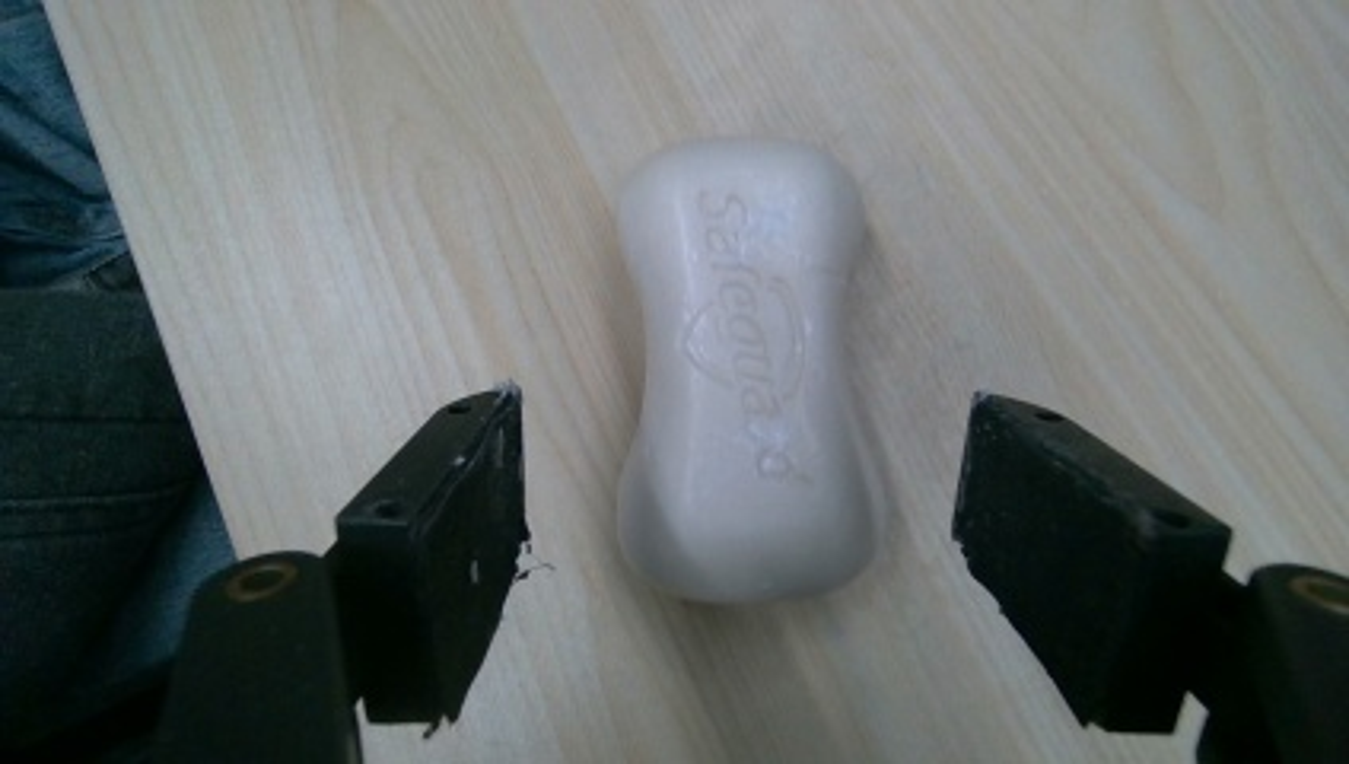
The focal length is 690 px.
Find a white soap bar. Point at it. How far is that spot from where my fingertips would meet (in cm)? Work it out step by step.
Where the fingertips would meet: pixel (728, 421), depth ≈ 11.2 cm
White soap bar: pixel (746, 517), depth ≈ 12.4 cm
Ahead = object depth − fingertip depth = 12.4 − 11.2 = 1.2 cm
Right of the fingertips ≈ 0.4 cm
Down from the fingertips ≈ 1.8 cm
Straight-line distance = √(ahead² + right² + down²) = √(1.2² + 0.4² + 1.8²) = 2.2 cm
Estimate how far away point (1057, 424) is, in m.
0.09
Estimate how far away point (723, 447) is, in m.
0.12
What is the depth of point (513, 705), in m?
0.15
